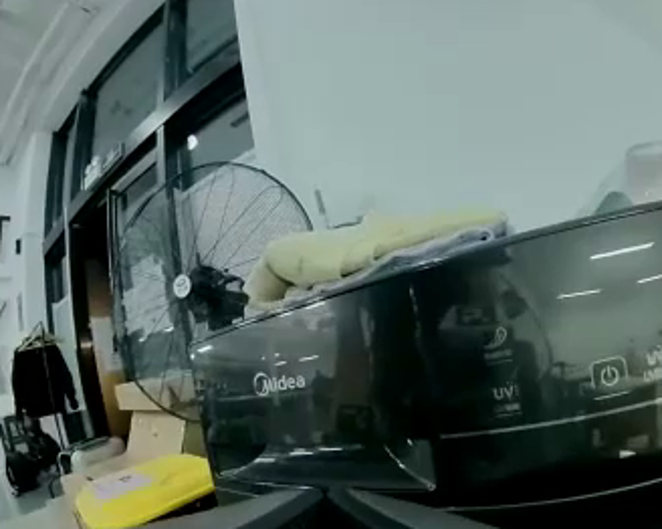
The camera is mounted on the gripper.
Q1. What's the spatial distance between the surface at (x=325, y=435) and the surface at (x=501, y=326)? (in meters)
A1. 0.122 m

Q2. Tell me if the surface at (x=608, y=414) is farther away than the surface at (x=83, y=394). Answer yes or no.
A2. No

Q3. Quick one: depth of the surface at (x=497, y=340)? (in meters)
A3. 0.136 m

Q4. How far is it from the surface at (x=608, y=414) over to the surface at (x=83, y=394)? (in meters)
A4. 3.311 m

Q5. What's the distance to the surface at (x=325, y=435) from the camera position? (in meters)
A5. 0.170 m

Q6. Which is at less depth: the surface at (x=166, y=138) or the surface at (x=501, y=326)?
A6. The surface at (x=501, y=326)

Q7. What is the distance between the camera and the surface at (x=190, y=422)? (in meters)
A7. 1.008 m

